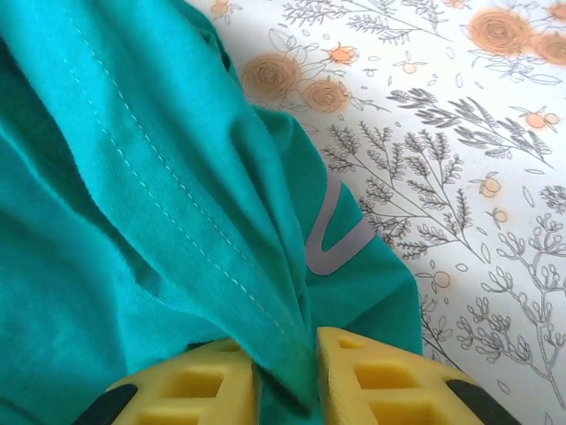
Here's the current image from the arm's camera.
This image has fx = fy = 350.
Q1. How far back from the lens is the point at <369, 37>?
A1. 253 mm

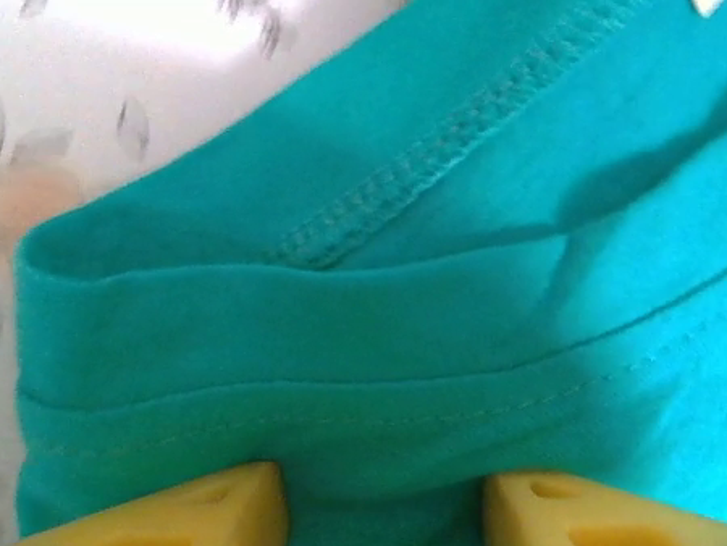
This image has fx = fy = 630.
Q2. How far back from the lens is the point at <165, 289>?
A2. 84 mm

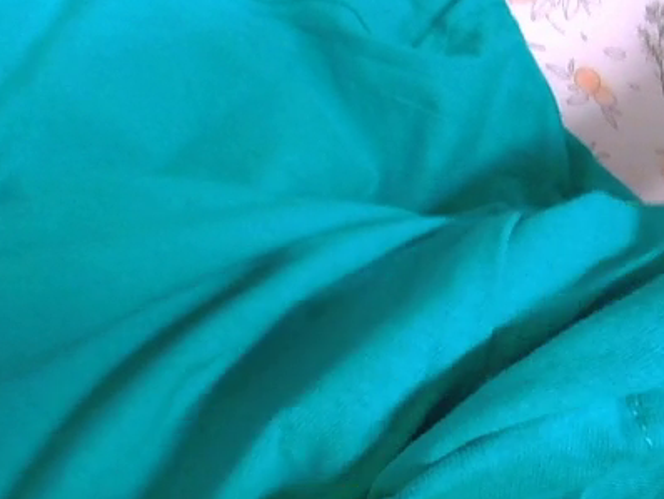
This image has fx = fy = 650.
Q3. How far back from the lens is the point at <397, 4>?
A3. 244 mm

